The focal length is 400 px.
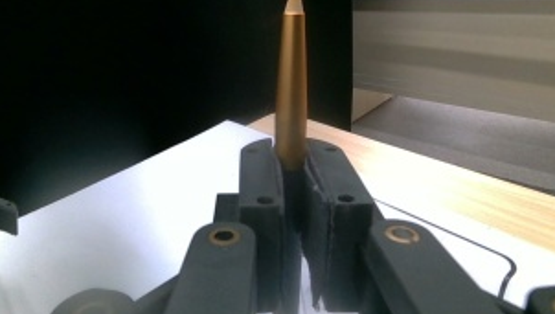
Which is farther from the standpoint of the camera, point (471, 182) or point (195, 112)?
point (195, 112)

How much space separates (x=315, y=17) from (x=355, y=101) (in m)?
0.815

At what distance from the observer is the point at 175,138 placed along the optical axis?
1470mm

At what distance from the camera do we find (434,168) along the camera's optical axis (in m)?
0.463

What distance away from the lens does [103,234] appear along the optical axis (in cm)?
41.0

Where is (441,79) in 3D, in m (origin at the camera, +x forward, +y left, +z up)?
(1.517, -0.610, 0.289)

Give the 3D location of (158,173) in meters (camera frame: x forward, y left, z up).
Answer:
(0.508, 0.154, -0.021)

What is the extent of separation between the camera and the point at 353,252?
79 millimetres

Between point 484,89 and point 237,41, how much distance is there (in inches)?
35.20

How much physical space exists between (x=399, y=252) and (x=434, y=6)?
1.551m

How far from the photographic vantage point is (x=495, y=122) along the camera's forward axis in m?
1.814

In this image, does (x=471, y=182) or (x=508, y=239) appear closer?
(x=508, y=239)

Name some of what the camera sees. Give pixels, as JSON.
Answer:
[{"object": "pen", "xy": [289, 85]}]

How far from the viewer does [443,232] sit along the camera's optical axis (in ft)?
1.133

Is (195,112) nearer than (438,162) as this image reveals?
No

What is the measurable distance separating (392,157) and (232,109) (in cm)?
116.0

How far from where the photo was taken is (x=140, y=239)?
0.395 meters

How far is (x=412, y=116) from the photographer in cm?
199.5
